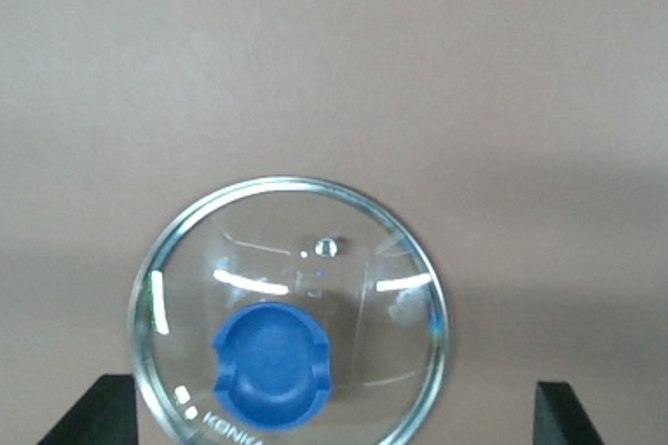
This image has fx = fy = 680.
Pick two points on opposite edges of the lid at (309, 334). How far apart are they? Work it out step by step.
Real size ≈ 17.0 cm
Endpoints: (131, 334), (445, 334)
Apparent size = 445 − 131 = 314 px
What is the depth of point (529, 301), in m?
0.363
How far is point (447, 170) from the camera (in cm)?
35.9
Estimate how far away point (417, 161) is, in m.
0.359
